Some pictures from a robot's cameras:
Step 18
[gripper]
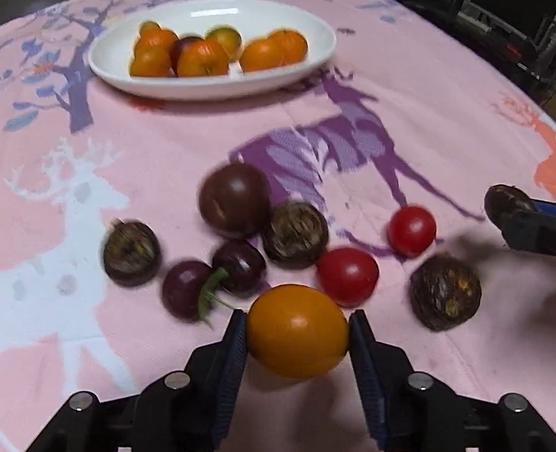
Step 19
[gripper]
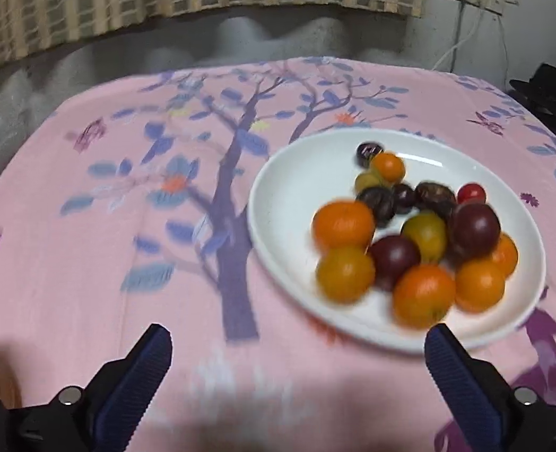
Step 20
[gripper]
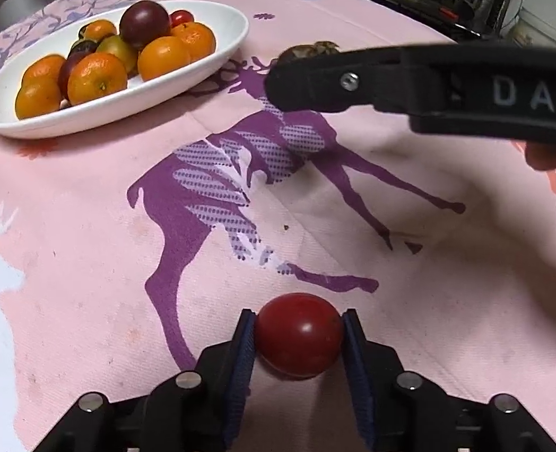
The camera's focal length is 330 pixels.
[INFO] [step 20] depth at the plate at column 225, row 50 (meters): 0.20
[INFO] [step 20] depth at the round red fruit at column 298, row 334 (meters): 0.10
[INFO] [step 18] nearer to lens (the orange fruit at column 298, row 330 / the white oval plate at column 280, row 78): orange fruit
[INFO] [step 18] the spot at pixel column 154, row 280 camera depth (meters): 0.16
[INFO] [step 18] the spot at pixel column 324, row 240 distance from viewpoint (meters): 0.17
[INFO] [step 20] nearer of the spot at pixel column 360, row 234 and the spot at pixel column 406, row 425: spot at pixel column 406, row 425
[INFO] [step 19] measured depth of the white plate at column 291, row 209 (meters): 0.27
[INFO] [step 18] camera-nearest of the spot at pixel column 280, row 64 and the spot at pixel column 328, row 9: spot at pixel column 280, row 64
